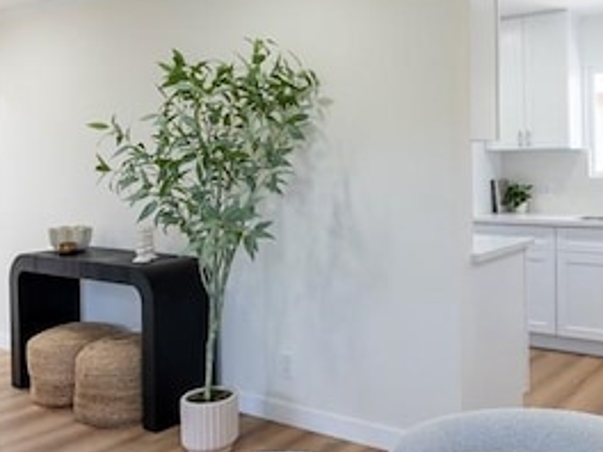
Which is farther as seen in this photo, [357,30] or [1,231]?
[1,231]

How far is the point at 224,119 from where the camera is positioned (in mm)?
3168

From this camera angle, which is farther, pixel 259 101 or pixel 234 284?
pixel 234 284

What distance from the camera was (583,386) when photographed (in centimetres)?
378

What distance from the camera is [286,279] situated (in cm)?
353

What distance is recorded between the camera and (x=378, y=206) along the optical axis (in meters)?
3.11

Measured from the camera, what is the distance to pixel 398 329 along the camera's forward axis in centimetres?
308

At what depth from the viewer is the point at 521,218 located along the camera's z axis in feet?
15.1

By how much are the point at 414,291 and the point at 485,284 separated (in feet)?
1.15

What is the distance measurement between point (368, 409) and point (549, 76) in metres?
2.89

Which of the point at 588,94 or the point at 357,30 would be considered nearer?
the point at 357,30

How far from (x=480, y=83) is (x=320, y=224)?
41.3 inches

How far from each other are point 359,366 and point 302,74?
144cm

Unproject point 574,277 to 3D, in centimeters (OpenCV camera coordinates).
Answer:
(186, 36, 429)

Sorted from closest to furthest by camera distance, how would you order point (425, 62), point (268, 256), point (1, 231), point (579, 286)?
1. point (425, 62)
2. point (268, 256)
3. point (579, 286)
4. point (1, 231)

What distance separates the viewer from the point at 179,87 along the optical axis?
3231mm

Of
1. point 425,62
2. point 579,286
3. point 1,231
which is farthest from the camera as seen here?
point 1,231

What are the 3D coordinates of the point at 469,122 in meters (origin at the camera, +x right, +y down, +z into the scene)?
(0.74, -0.46, 2.83)

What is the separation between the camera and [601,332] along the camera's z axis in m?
4.19

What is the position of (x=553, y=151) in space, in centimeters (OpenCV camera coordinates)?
(202, -59, 502)

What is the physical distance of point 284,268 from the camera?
139 inches

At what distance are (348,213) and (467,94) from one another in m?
0.82

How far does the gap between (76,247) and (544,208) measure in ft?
11.0
